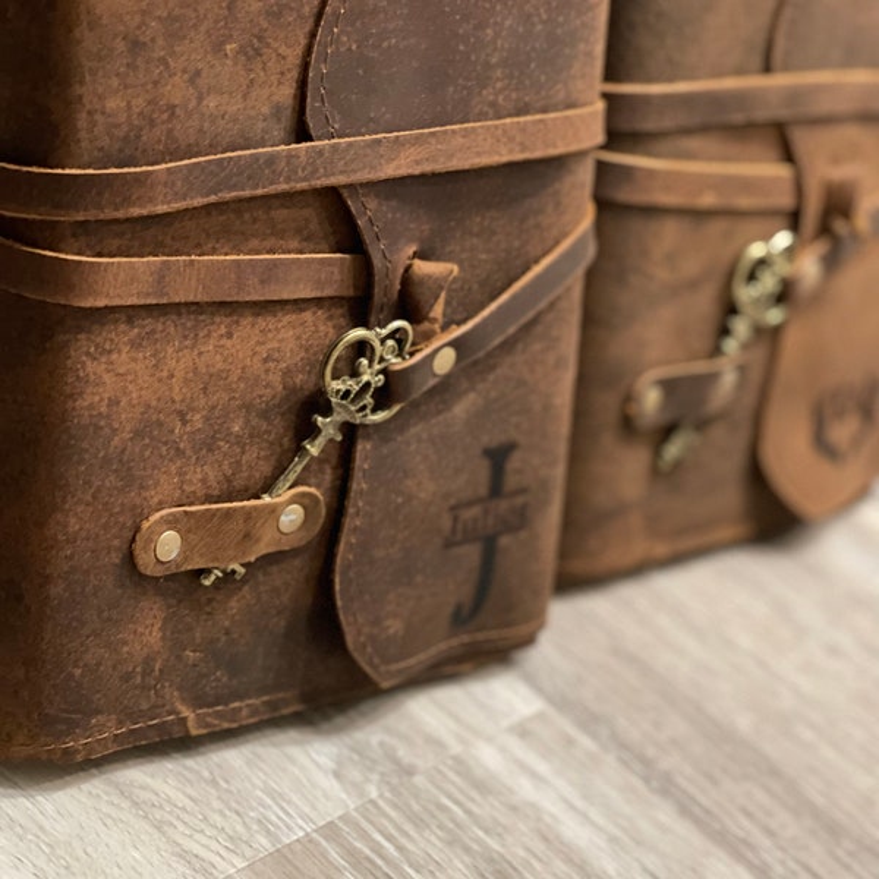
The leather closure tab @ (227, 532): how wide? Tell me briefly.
Just about 1.5 cm.

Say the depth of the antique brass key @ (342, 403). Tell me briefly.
The antique brass key @ (342, 403) sits about 53.2 cm away.

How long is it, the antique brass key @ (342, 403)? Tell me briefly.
It's about 8.0 cm long.

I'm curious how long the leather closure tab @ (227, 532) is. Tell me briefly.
close to 4.8 cm

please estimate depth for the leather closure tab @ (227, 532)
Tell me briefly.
I'd estimate 53.0 cm.

